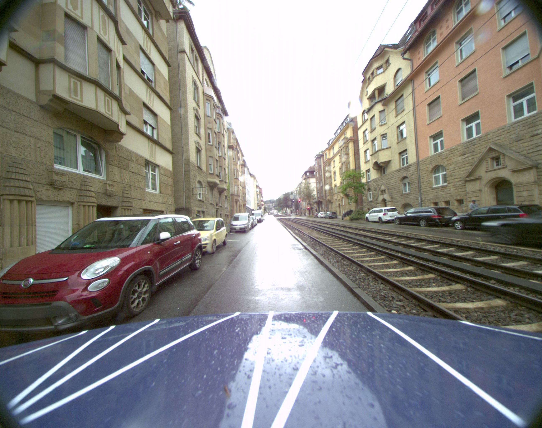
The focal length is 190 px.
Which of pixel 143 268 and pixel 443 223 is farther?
pixel 443 223

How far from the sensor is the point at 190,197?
644 inches

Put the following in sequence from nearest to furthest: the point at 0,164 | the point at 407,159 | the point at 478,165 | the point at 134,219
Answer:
1. the point at 0,164
2. the point at 134,219
3. the point at 478,165
4. the point at 407,159

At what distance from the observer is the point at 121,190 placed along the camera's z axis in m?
8.77

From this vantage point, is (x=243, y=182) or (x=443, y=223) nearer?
(x=443, y=223)

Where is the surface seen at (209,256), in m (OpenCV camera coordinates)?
(-2.64, 1.71, 8.02)

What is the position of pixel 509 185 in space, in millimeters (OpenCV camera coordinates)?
(16696, -2118, 13388)

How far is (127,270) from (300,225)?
22.3 meters

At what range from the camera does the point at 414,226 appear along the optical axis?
15.8m

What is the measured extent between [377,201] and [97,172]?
31.5m

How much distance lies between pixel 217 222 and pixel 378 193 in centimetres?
2682

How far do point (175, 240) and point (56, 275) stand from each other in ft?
6.73

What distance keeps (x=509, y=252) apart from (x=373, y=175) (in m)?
26.1

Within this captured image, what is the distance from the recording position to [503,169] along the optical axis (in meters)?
13.0

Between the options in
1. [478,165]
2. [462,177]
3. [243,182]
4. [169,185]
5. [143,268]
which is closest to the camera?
[143,268]

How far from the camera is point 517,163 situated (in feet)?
40.5

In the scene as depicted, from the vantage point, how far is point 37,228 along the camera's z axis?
5.69 meters

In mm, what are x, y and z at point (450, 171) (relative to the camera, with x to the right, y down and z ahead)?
(15935, -3982, 16976)

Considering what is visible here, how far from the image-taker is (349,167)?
3795cm

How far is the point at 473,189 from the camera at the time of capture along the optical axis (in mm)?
15009

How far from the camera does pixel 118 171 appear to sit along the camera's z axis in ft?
28.4

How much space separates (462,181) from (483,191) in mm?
1873

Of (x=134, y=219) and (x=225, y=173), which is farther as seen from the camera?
(x=225, y=173)
